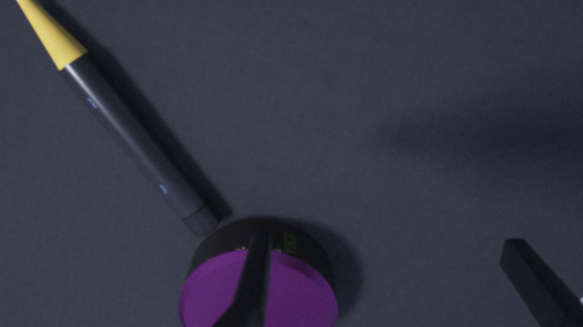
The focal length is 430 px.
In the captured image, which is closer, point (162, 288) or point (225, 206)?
point (225, 206)

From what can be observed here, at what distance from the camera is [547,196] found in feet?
0.757

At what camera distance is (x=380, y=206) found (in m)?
0.234

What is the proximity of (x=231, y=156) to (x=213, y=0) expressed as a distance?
7.5 centimetres

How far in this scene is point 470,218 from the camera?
23.7 centimetres

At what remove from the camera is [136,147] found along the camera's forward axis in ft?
0.659

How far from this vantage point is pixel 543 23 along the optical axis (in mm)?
194

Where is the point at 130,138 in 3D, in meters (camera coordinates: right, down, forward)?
(-0.075, -0.012, 0.199)

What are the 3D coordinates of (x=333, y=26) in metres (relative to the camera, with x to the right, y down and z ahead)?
(0.019, -0.061, 0.195)

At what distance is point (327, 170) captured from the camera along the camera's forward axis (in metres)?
0.225

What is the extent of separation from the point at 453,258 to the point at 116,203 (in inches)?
7.59

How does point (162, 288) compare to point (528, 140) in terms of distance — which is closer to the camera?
point (528, 140)

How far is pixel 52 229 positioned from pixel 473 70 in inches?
9.39

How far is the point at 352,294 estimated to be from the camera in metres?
0.261

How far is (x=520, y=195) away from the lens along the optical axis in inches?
9.08

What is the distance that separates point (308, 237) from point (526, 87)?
0.130 meters

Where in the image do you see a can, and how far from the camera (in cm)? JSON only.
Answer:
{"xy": [289, 291], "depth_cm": 21.5}
